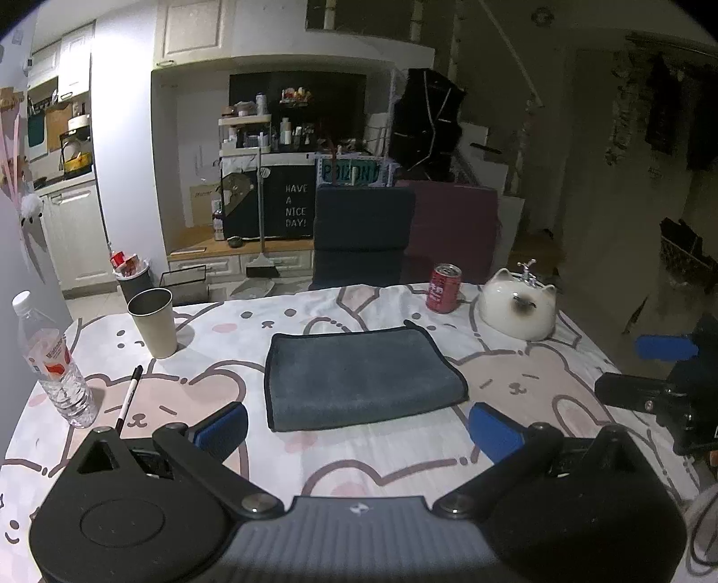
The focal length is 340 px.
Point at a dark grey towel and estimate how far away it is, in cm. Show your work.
Location: (322, 381)
Endpoints: (264, 385), (451, 366)
Span in the image = sqrt((451 - 264)^2 + (385 - 366)^2) = 188 px
Physical span ≈ 29.4 cm
Distance = focal length * physical span / span in the image = 340 * 29.4 / 188 = 53.2 cm
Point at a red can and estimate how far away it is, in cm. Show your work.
Location: (442, 298)
Endpoints: (440, 312), (448, 264)
Span in the image = sqrt((448 - 440)^2 + (312 - 264)^2) = 49 px
Physical span ≈ 10.2 cm
Distance = focal length * physical span / span in the image = 340 * 10.2 / 49 = 70.8 cm
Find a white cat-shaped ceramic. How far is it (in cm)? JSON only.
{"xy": [514, 304], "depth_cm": 61.2}
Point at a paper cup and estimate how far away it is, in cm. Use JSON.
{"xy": [148, 322], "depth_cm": 45.7}
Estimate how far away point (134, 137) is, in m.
1.40
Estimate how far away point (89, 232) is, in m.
1.65
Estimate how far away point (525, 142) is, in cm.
194.8
